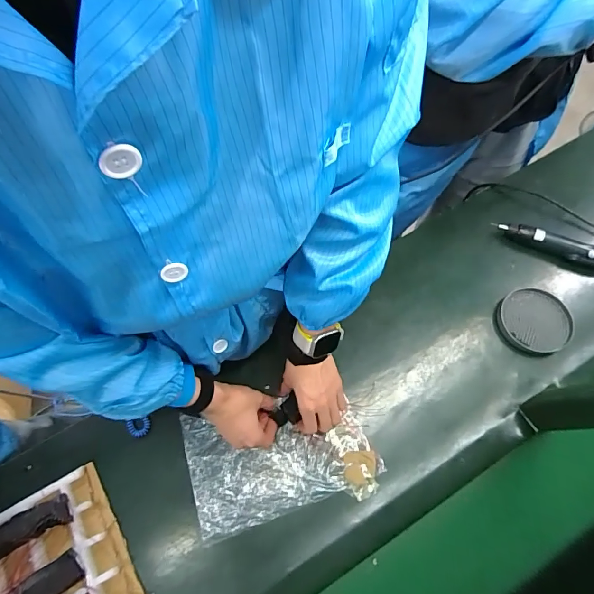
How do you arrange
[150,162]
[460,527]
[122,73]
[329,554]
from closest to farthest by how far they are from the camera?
1. [122,73]
2. [150,162]
3. [329,554]
4. [460,527]

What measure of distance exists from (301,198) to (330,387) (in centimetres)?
35.7

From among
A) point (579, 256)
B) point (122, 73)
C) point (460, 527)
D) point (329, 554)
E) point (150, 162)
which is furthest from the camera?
point (579, 256)

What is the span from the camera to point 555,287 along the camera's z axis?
2.381 feet

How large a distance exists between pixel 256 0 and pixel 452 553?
0.744m

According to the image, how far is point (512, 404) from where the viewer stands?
62.0cm

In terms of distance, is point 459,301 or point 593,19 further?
point 459,301

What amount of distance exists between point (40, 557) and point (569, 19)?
2.901 ft

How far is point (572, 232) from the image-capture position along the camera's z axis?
2.471 ft

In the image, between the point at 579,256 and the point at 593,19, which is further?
the point at 579,256

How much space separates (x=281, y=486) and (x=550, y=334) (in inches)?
19.81

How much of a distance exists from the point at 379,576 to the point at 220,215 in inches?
25.18

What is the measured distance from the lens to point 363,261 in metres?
0.421

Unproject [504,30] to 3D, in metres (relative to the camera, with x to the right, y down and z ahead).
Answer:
(0.214, -0.275, 0.391)

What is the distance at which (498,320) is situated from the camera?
667mm

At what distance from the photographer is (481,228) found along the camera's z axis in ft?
2.412

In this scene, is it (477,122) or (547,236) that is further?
(547,236)

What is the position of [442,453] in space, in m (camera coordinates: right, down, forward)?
(0.221, 0.237, 0.590)

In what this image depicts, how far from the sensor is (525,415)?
0.612 metres

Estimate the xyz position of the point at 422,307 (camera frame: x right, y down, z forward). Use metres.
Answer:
(0.226, 0.019, 0.692)

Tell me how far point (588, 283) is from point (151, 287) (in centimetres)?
79.0

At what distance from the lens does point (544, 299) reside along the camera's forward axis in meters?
0.680

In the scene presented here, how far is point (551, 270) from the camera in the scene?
29.07 inches
